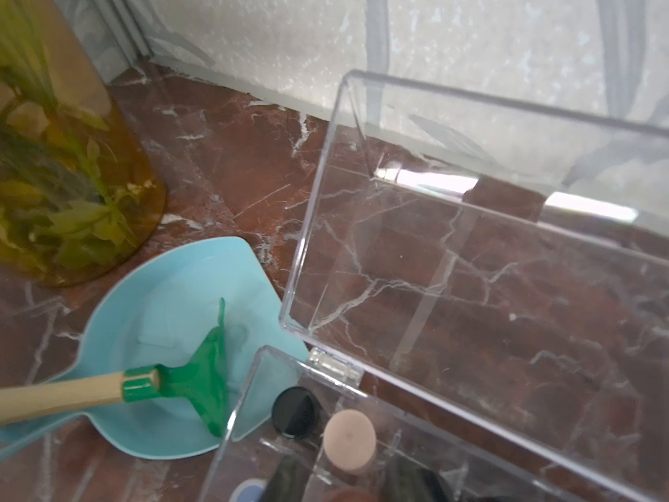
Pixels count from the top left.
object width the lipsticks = 0.019 m.
